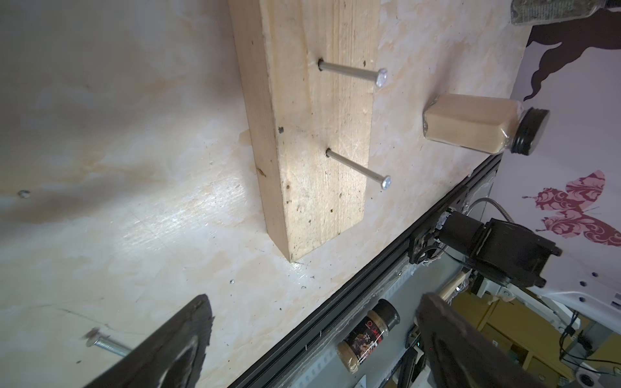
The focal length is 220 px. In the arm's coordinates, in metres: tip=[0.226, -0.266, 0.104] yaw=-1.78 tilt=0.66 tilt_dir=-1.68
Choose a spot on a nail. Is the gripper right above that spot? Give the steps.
Nail: at (378, 76)
Where the gripper would land: (237, 216)
Offset right in the picture: about 0.050 m
Offset up in the picture: about 0.088 m
Picture right, in the arm's axes = (cos(yaw), sin(yaw)) = (cos(-1.78), sin(-1.78)) = (-0.208, -0.978)
Picture up, in the arm's axes = (-sin(yaw), cos(yaw)) = (0.978, -0.208)
Move = offset right * picture right + offset up * picture up = 0.050 * (-0.208, -0.978) + 0.088 * (0.978, -0.208) = (0.076, -0.067) m
New position = tip + move = (0.226, -0.266) + (0.076, -0.067) = (0.302, -0.333) m
Length of the move = sqrt(0.076^2 + (-0.067)^2) = 0.101 m
Lined up (within 0.02 m)? 0.101 >= 0.02, so no
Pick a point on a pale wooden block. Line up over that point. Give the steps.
Pale wooden block: at (309, 108)
Where the gripper would land: (237, 216)
Offset right in the picture: about 0.036 m
Offset up in the picture: about 0.073 m
Picture right, in the arm's axes = (cos(yaw), sin(yaw)) = (cos(-1.78), sin(-1.78)) = (-0.208, -0.978)
Picture up, in the arm's axes = (-sin(yaw), cos(yaw)) = (0.978, -0.208)
Move = offset right * picture right + offset up * picture up = 0.036 * (-0.208, -0.978) + 0.073 * (0.978, -0.208) = (0.064, -0.050) m
New position = tip + move = (0.226, -0.266) + (0.064, -0.050) = (0.290, -0.316) m
Length of the move = sqrt(0.064^2 + (-0.050)^2) = 0.081 m
Lined up to begin with (within 0.02 m)? 0.081 >= 0.02, so no
